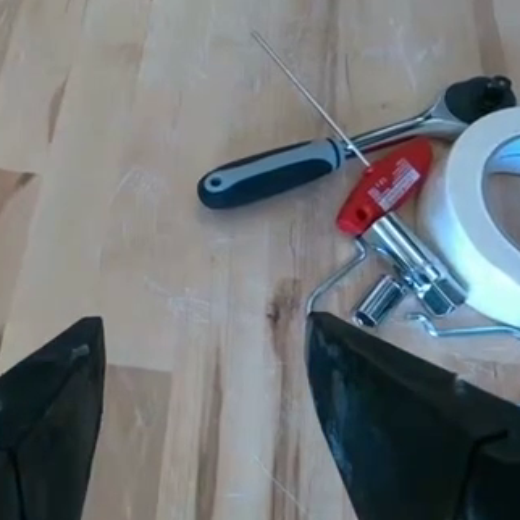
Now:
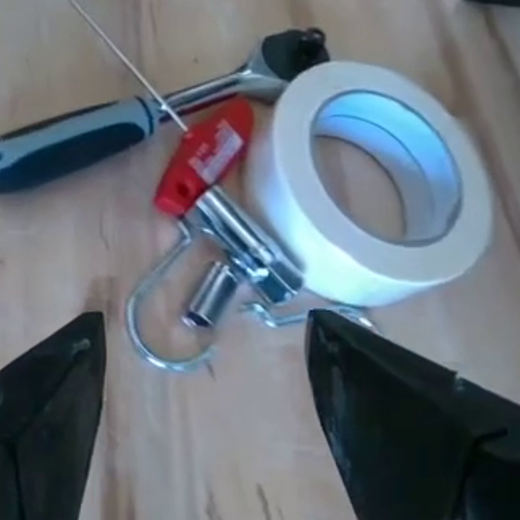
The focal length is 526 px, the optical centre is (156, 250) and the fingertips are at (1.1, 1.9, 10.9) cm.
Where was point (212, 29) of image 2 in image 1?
[402, 78]
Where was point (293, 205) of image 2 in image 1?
[459, 232]
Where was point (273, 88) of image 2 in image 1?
[454, 130]
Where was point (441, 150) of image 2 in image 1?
out of view
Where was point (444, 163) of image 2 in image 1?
out of view
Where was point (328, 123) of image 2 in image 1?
[507, 161]
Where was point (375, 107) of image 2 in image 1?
out of view
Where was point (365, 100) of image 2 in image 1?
out of view
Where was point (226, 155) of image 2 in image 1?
[403, 188]
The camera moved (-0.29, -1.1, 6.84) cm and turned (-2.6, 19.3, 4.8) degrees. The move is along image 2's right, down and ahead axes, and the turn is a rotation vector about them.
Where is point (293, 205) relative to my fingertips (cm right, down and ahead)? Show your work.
In image 1: (459, 232)
Lens distortion: too large to triangulate
Depth by eye ~ 21.5 cm
Right of the camera = (x - centre x) * depth / focal length = (293 - 156) * 21.5 / 526 = 5.6 cm
Down from the camera = (y - centre y) * depth / focal length = (205 - 250) * 21.5 / 526 = -1.8 cm
From the fingertips = (right, down, depth) - fingertips = (5.6, -1.8, 21.5) - (1.1, 1.9, 10.9) = (4.5, -3.7, 10.6) cm
Between the fingers? no
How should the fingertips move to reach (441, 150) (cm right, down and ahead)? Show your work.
In image 1: out of view, so can't triangulate
Depth by eye ~ 25.4 cm
Right of the camera ~ 13.9 cm
Down from the camera ~ -4.9 cm
From the fingertips = (right, down, depth) - fingertips = (13.9, -4.9, 25.4) - (1.1, 1.9, 10.9) = (12.8, -6.8, 14.5) cm
Between the fingers? no
